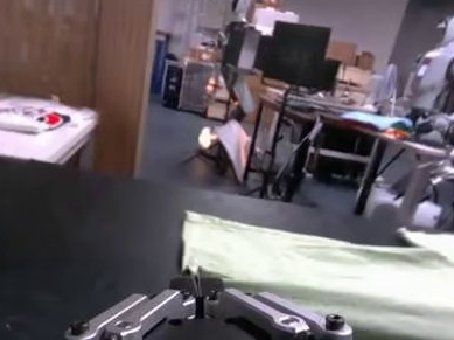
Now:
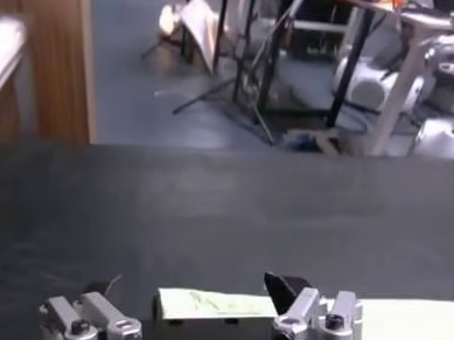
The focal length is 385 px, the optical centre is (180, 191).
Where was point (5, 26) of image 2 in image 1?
[85, 113]
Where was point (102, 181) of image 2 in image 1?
[145, 196]
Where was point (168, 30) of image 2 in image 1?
[206, 146]
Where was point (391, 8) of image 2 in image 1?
[394, 137]
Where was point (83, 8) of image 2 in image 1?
[143, 107]
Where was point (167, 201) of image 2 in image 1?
[187, 211]
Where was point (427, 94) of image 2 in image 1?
[449, 223]
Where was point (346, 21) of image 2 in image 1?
[368, 153]
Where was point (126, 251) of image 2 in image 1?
[157, 227]
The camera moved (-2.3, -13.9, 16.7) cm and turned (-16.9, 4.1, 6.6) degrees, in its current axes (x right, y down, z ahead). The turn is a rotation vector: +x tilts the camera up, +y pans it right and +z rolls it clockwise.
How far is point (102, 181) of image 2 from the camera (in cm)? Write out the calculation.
Match in image 1: (145, 196)
Lens distortion: small
Without the rotation = (145, 196) rotated by (16.9, -4.1, -6.6) degrees = (109, 85)
Shift in y = 85 − 181 = -96 px
Pixels from centre = 85 − 191 = -106 px
Depth = (focal length × move down − pixels from centre × move ahead) ÷ shift = (385 × (-13.9) − (-106) × 16.7) ÷ (-96) = (-5351.5 − (-1770.2)) ÷ (-96) = -3581.3 ÷ (-96) = 37.3 cm
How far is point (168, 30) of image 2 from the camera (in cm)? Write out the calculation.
Match in image 1: (206, 146)
Lens distortion: small
Without the rotation = (206, 146) rotated by (16.9, -4.1, -6.6) degrees = (167, 22)
Shift in y = 22 − 30 = -8 px, too small to triangulate
Estimated depth ≈ 351.9 cm
